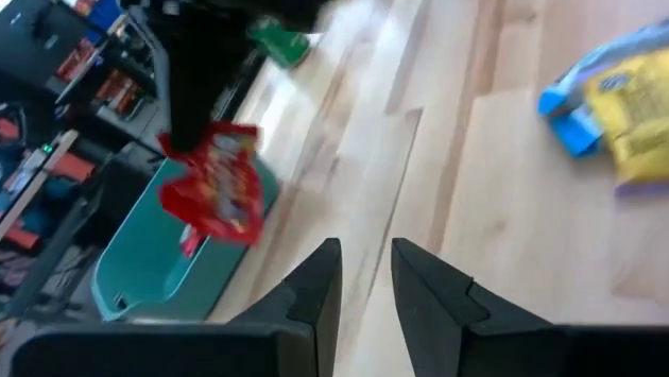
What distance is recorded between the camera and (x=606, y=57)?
0.189m

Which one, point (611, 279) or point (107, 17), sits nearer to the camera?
point (611, 279)

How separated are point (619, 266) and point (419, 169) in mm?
137

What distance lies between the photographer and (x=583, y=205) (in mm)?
183

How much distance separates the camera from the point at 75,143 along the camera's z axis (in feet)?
8.427

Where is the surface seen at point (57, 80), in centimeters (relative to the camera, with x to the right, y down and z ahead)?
(-216.1, -84.6, 267.2)

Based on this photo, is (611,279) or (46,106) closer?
(611,279)

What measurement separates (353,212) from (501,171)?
118 mm

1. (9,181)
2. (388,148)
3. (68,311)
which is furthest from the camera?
(68,311)

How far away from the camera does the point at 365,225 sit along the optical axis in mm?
272

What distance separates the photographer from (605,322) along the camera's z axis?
153mm

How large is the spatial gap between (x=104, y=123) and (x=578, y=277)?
3.546 meters

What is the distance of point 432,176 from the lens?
256 mm

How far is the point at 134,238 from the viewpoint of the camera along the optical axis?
0.396 meters

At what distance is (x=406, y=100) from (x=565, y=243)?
0.187 metres

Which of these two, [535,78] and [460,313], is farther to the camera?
[535,78]

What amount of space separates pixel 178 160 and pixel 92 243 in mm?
2324

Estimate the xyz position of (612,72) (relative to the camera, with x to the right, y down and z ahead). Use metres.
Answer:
(0.144, -0.060, 0.177)

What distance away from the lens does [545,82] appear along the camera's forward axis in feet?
0.775

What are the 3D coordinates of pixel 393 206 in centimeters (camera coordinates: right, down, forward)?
(4.5, 1.4, 26.5)

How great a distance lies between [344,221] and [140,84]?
360.8cm

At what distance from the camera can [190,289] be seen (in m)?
0.312

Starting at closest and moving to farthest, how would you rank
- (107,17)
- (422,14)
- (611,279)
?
(611,279)
(422,14)
(107,17)
